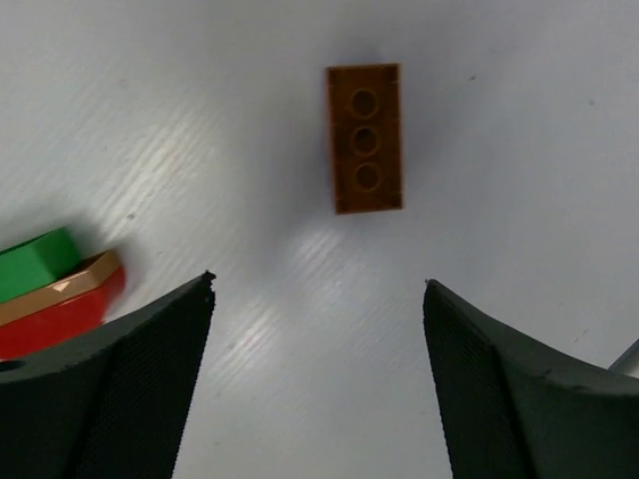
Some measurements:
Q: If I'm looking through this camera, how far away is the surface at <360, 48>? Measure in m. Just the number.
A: 0.211
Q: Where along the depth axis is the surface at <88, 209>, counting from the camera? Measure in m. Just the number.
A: 0.222
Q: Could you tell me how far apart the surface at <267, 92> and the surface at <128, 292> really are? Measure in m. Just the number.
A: 0.126
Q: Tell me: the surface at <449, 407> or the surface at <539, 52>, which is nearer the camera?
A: surface at <449, 407>
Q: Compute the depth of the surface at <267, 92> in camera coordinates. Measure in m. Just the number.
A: 0.213
